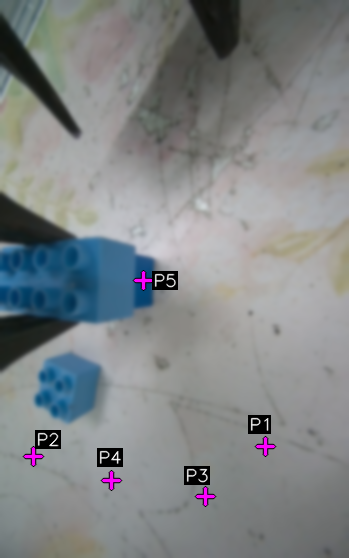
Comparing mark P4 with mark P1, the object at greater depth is mark P4.
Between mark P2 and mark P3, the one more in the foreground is mark P3.
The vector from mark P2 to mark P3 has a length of 14.4cm.
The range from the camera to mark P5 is 12.0cm.
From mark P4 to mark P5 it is 13.6cm.
